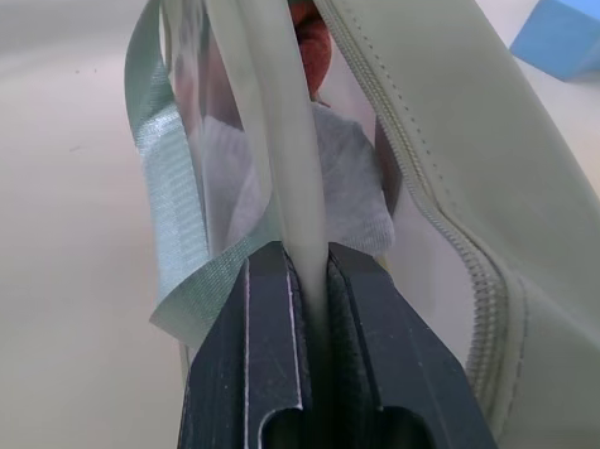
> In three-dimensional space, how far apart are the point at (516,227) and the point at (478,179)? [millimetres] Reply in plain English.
About 12 mm.
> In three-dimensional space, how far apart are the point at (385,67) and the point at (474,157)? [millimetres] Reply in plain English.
About 27 mm.
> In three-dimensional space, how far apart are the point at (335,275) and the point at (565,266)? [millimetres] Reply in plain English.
About 51 mm.
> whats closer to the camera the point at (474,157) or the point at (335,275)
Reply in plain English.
That would be the point at (335,275).
